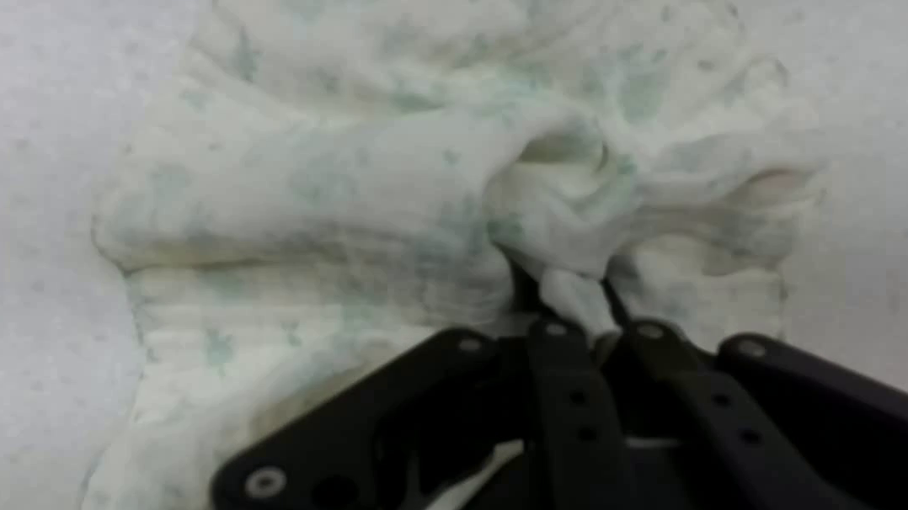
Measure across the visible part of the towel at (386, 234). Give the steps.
Real span ≈ 18.2 cm
Edge pixels: (93, 234), (797, 234)
Span in pixels = 797 − 93 = 704 px
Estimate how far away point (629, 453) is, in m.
0.089
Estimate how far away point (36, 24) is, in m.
0.145
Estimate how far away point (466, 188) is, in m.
0.137
